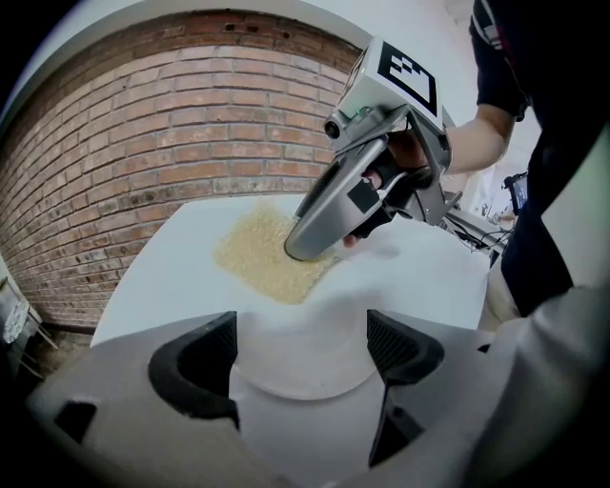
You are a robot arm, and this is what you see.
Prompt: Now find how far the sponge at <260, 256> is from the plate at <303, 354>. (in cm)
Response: roughly 8.5 centimeters

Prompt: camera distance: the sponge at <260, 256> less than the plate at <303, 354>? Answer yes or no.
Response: no

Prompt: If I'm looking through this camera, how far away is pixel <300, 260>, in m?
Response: roughly 0.128 meters

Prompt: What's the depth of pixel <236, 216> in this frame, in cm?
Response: roughly 31.6 centimeters

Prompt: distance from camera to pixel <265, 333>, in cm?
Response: roughly 10.4 centimeters

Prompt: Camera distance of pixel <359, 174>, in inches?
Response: roughly 3.9 inches

